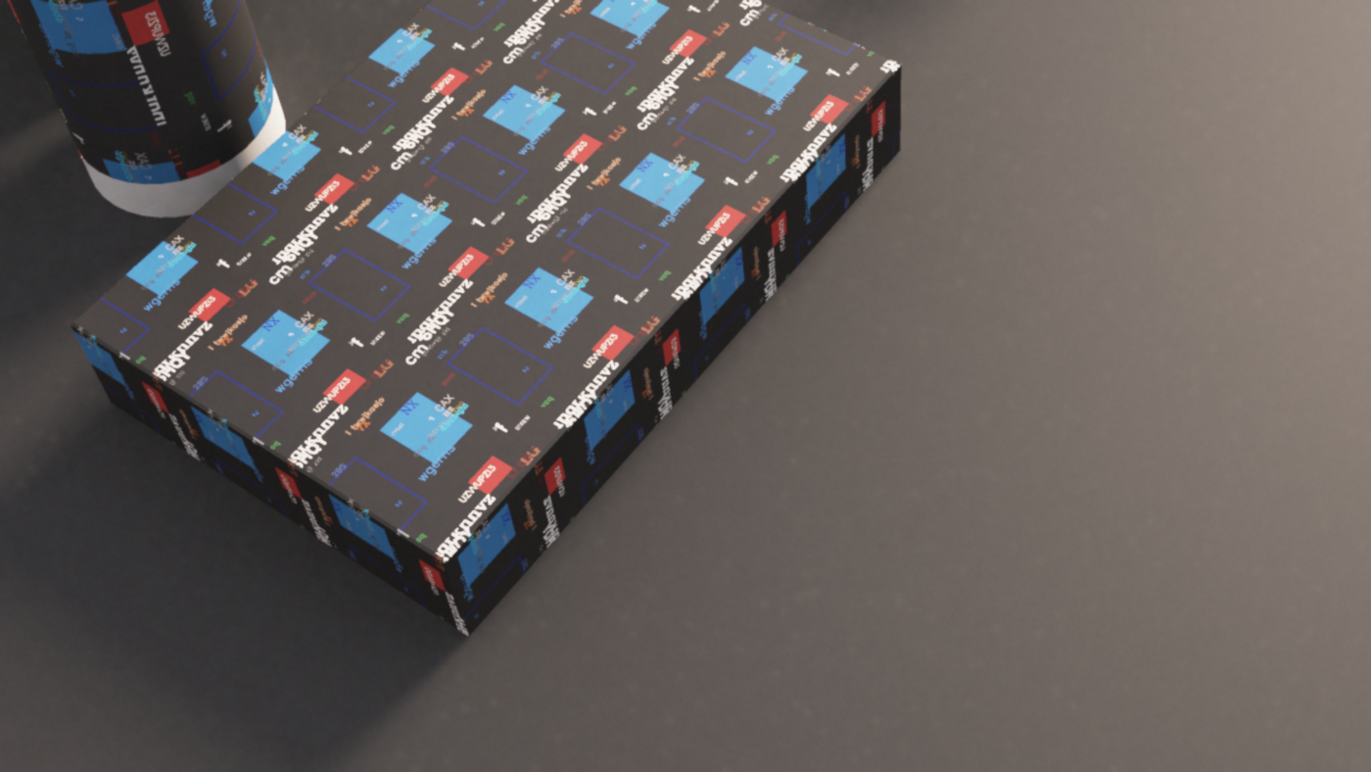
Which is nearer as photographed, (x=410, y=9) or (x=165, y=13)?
(x=165, y=13)

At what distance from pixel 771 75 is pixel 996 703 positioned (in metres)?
0.19

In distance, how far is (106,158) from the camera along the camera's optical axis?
23.47 inches

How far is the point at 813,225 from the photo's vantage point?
1.891ft

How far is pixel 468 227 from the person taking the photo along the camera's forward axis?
55.0 centimetres

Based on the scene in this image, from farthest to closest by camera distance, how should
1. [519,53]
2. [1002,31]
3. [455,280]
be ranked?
1. [1002,31]
2. [519,53]
3. [455,280]

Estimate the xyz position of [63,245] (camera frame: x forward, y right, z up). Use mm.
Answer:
(610, -190, 43)

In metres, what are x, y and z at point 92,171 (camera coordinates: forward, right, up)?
(0.611, -0.181, 0.065)

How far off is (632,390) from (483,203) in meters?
0.07

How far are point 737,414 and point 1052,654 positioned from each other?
4.34 inches

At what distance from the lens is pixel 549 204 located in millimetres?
553

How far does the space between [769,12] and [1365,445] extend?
0.688 ft

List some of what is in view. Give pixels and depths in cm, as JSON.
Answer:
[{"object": "box", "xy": [493, 269], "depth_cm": 54.0}]

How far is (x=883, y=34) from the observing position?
2.086ft

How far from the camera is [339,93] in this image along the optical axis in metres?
0.59

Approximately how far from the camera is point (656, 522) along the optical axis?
0.53 meters

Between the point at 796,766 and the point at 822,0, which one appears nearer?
the point at 796,766

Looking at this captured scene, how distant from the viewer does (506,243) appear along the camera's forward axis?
21.49 inches
